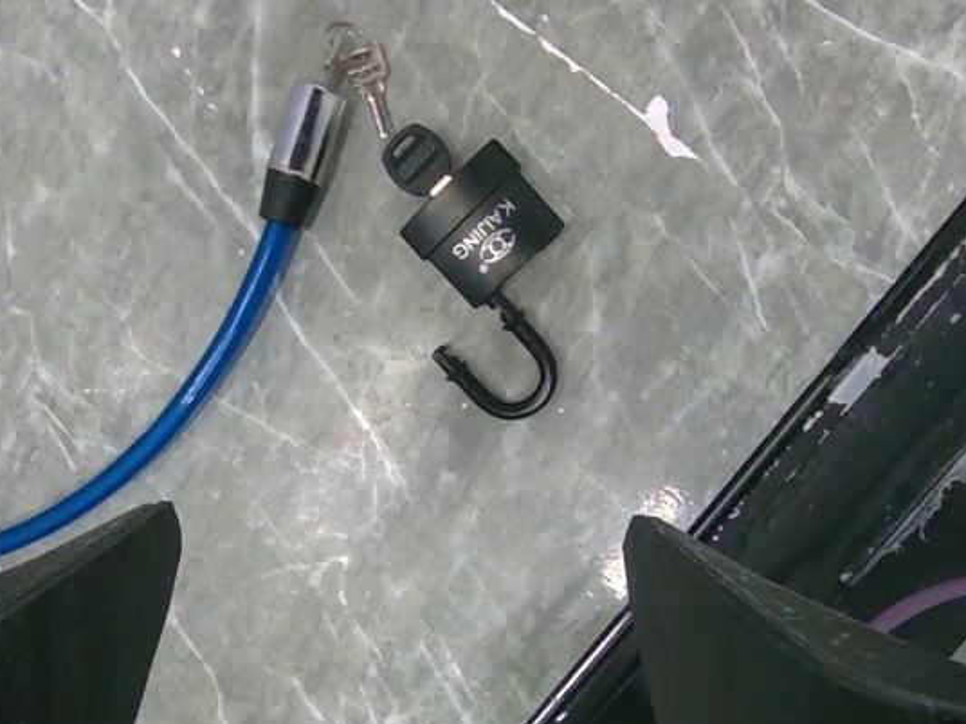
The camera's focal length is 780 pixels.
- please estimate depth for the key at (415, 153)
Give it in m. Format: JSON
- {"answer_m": 0.334}
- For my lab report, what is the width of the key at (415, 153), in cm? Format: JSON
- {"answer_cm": 3.1}
